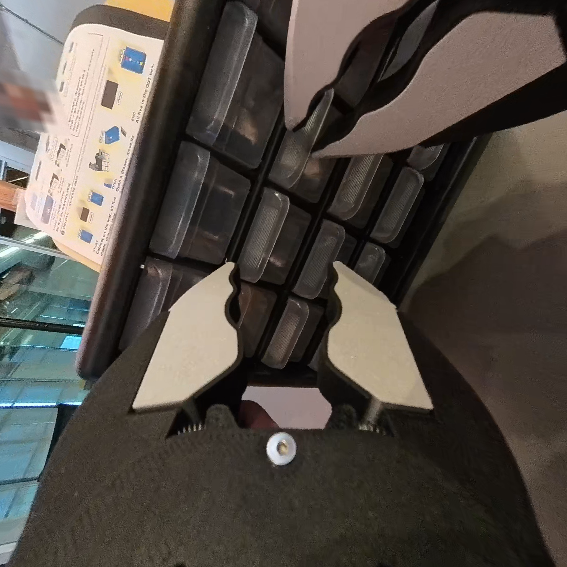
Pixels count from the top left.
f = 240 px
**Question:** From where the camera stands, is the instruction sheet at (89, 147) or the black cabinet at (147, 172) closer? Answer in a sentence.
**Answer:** That would be the black cabinet.

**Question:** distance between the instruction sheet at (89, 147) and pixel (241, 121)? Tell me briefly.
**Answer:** Approximately 0.323 m.

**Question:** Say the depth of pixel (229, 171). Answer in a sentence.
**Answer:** The camera is 0.126 m from pixel (229, 171).

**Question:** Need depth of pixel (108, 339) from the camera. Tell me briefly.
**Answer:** Around 0.120 m.

